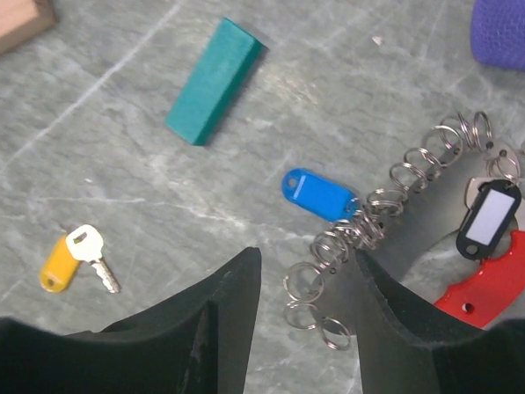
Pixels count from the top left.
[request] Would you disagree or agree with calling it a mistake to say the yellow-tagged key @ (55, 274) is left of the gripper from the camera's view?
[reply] disagree
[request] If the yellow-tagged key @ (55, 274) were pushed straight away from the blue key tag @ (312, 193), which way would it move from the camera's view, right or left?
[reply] left
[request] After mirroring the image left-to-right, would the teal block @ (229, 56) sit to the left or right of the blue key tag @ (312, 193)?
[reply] right
